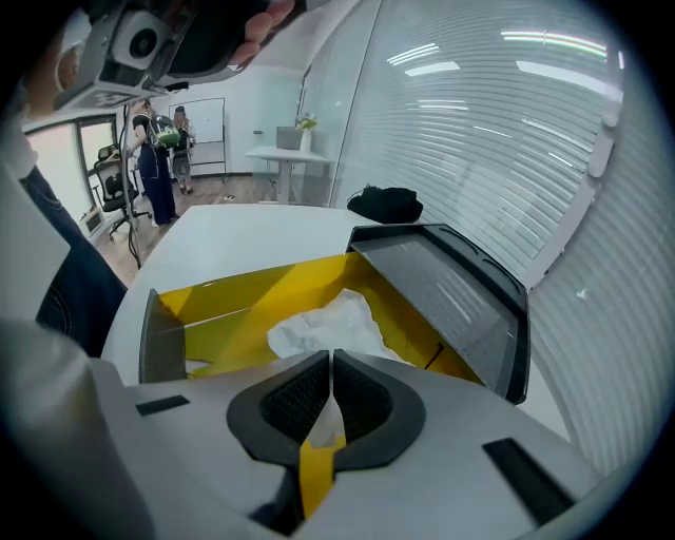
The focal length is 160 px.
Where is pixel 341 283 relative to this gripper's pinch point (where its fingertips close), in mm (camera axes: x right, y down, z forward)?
(12, -38, 83)

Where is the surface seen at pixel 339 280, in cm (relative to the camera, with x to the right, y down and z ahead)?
(0.2, 1.1, 18.4)

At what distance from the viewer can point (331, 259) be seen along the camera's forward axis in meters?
0.159

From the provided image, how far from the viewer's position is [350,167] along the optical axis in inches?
31.81

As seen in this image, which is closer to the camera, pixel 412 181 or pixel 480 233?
pixel 480 233

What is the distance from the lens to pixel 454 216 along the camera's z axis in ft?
1.137

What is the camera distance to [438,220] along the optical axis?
15.52 inches

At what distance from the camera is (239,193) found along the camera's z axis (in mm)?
2010

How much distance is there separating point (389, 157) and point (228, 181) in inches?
119.30

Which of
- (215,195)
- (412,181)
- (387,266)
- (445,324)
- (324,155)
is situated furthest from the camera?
(215,195)

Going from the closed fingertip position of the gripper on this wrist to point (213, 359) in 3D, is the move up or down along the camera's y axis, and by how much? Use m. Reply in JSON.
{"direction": "down", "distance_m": 0.024}

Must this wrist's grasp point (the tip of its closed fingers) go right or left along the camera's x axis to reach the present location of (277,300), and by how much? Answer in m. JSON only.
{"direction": "left", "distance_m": 0.054}

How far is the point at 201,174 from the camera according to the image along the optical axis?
225.4 cm

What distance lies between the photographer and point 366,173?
0.682 m

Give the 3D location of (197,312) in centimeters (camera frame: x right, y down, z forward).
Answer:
(-12.4, 3.7, 11.3)

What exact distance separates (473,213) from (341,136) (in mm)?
962

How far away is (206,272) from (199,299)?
0.259 feet

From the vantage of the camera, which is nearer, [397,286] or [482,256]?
[397,286]

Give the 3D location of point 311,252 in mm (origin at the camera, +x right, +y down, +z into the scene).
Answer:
(-38, -28, 239)

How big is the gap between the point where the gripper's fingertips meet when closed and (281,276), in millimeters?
73

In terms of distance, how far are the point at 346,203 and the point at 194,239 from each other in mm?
834

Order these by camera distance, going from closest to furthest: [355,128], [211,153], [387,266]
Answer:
[387,266] < [355,128] < [211,153]

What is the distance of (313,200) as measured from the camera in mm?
1499

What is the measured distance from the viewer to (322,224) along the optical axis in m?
0.313

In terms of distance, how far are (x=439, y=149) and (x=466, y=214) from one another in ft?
0.691

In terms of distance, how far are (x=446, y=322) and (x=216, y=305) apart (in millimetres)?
199

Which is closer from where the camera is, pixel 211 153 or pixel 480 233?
pixel 480 233
